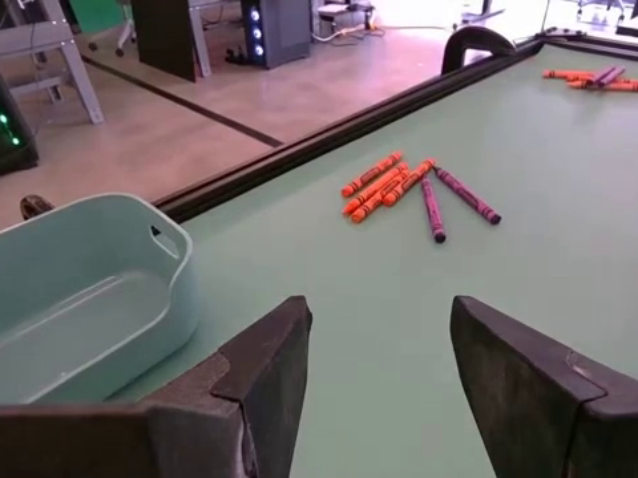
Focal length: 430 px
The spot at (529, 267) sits 28.9 centimetres from the camera.
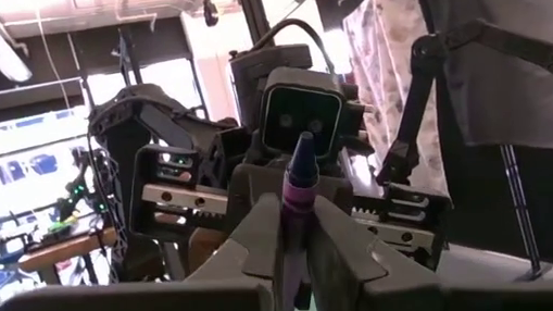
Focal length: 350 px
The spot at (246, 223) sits 8.4 centimetres from the camera.
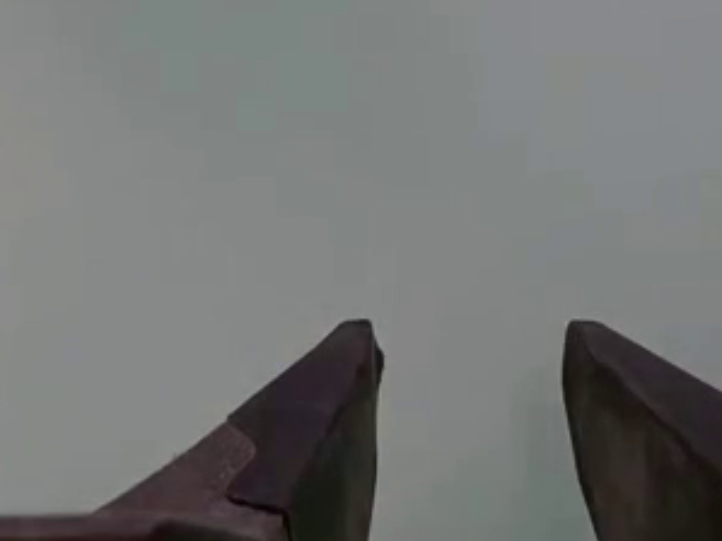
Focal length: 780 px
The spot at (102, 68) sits 22.1 centimetres from the camera.
